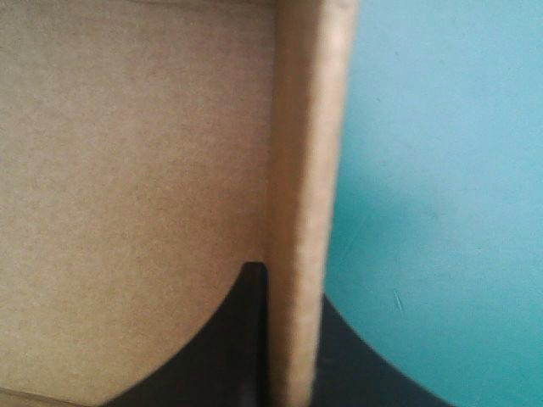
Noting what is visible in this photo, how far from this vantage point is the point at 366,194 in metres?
0.155

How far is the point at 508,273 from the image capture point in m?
0.156

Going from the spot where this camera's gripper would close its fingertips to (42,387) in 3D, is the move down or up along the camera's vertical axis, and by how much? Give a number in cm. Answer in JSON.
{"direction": "down", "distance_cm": 5.2}

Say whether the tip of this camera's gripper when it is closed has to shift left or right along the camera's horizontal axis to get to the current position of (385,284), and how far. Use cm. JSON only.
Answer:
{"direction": "right", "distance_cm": 4.3}

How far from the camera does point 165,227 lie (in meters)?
0.154

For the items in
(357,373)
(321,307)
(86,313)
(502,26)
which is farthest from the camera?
(86,313)

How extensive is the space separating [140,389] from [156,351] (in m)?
0.113

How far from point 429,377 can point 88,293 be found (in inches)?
5.39

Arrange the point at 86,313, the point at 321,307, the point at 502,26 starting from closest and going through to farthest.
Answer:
the point at 321,307 < the point at 502,26 < the point at 86,313

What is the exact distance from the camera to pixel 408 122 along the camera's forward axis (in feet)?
0.491

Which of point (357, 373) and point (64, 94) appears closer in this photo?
point (357, 373)

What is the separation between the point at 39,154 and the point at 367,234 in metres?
0.123

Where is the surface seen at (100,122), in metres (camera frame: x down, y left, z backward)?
(-0.021, 0.059, -0.145)

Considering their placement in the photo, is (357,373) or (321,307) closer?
(357,373)

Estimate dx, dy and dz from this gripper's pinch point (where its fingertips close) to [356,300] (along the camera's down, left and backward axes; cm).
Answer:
(1.3, -3.2, -4.1)

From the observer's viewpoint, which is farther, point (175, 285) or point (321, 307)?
point (175, 285)

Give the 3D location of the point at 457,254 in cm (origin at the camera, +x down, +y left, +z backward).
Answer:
(2.6, -6.9, -15.6)

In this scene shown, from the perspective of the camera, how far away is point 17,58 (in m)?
0.143

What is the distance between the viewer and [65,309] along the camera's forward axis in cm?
16.5

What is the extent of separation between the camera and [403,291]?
0.526 ft

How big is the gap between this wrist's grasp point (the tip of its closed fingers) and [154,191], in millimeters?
59

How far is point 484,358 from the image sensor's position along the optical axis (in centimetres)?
16.3

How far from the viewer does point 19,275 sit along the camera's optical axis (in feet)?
0.534

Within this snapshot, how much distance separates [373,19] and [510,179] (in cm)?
7.4

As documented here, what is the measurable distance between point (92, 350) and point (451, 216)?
0.147 meters

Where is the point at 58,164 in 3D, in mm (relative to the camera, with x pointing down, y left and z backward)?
(-7, 76, -151)
